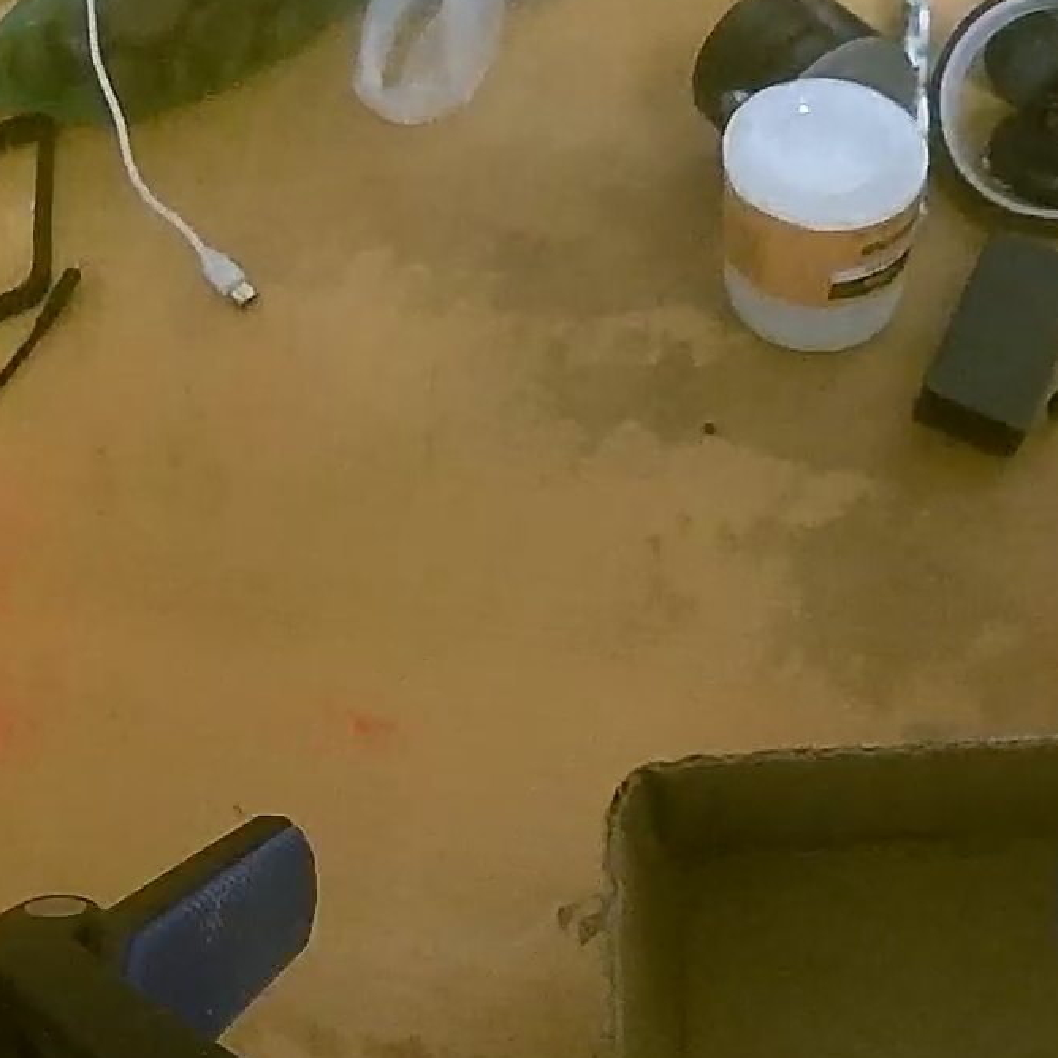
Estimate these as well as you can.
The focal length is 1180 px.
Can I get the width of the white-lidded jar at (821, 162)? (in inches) Looks like 2.0 inches.
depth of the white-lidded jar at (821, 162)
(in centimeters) I'd estimate 29.1 centimeters.
